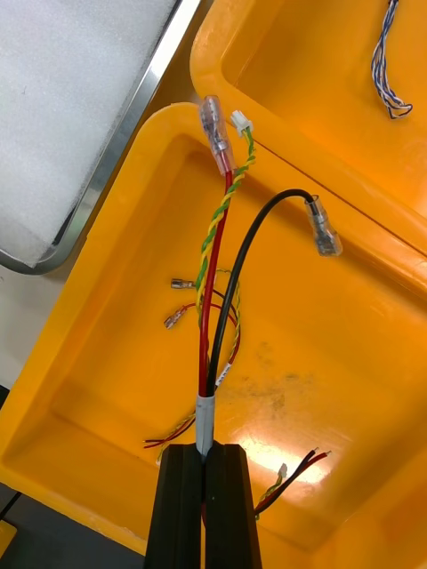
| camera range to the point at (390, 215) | 0.187 m |
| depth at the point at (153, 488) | 0.322 m |
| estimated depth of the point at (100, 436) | 0.329 m |
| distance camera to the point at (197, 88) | 0.174 m |
